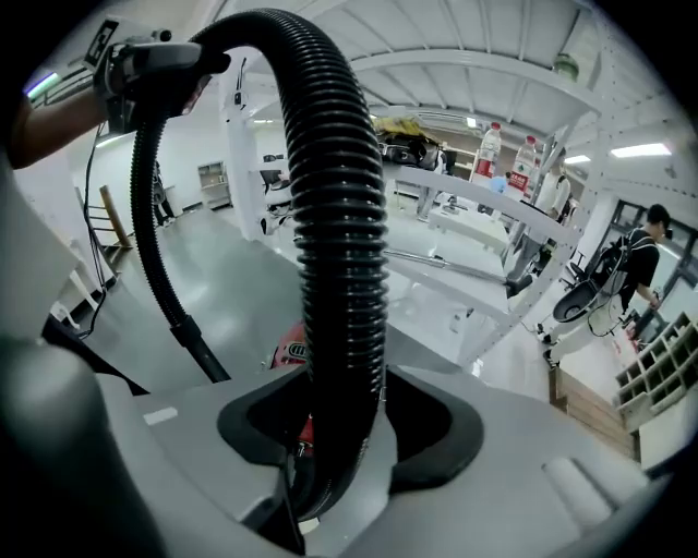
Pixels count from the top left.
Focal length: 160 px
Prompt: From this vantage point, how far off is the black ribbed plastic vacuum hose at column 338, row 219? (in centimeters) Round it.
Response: 7 centimeters.

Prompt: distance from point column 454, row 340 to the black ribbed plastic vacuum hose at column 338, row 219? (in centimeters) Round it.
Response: 115 centimeters.

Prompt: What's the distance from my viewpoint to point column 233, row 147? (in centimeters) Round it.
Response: 93 centimeters.

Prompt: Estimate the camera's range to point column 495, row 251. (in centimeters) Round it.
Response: 86 centimeters.

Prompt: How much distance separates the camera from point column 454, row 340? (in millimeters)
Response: 917 millimeters.

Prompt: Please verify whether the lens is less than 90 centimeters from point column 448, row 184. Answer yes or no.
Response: Yes.

